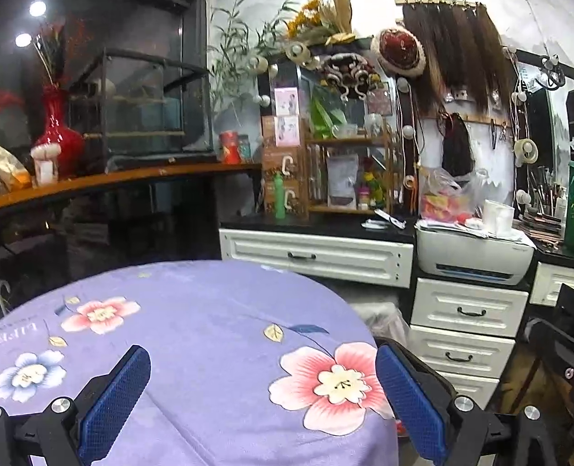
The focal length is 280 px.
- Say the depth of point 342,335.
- 38.0 centimeters.
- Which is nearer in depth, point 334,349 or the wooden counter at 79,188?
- Point 334,349.
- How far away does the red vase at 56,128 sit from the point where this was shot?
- 74.3 centimeters.
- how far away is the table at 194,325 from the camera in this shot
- 41.1 centimeters.
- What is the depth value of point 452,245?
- 74.1 centimeters.
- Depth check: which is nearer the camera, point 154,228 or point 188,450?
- Point 188,450.
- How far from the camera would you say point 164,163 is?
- 100.6 centimeters.
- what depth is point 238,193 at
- 162.9 centimeters.
